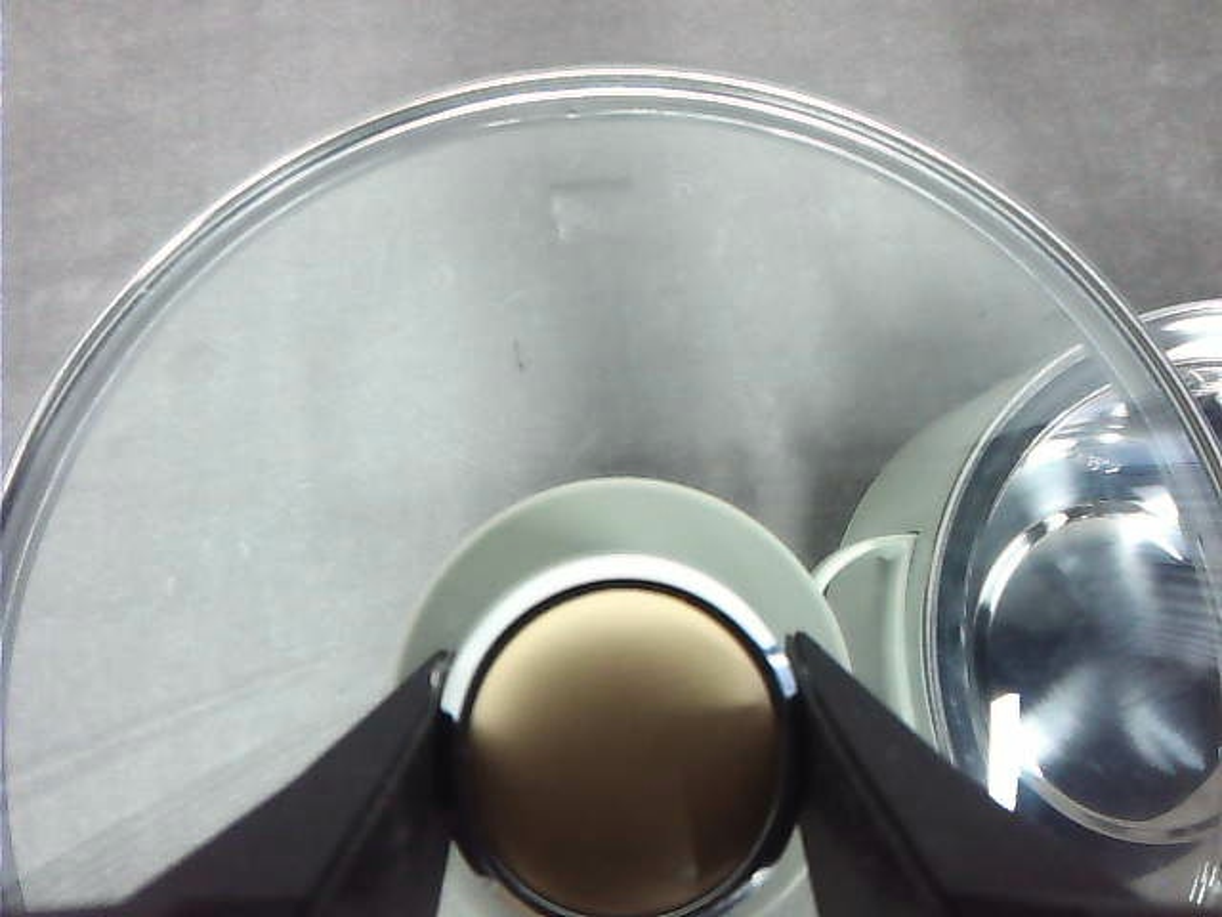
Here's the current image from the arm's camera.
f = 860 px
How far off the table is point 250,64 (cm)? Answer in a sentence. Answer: It's 0.0 centimetres up.
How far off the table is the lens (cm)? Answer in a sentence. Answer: It's 40.6 centimetres up.
